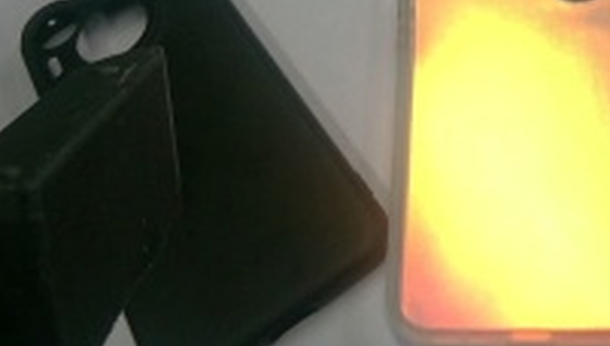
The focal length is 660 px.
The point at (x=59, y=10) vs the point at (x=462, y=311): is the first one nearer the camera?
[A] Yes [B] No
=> B
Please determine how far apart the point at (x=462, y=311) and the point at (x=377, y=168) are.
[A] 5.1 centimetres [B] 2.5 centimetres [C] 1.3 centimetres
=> A
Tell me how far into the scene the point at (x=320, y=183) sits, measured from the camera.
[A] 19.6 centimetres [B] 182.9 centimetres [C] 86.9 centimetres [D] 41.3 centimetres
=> A
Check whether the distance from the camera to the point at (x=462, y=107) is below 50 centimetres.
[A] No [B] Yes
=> B
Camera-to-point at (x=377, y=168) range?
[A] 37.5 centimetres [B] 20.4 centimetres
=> B
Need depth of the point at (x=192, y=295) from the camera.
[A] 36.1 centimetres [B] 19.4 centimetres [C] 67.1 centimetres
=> B
